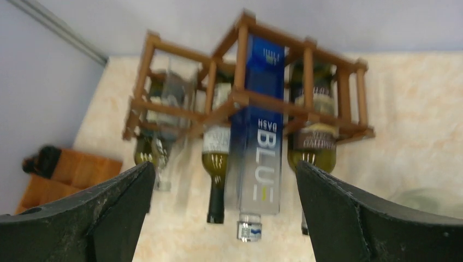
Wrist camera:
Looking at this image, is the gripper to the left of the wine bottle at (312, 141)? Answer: Yes
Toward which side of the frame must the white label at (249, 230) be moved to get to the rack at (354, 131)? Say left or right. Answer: right
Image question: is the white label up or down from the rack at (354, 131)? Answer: down
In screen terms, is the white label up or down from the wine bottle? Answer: down
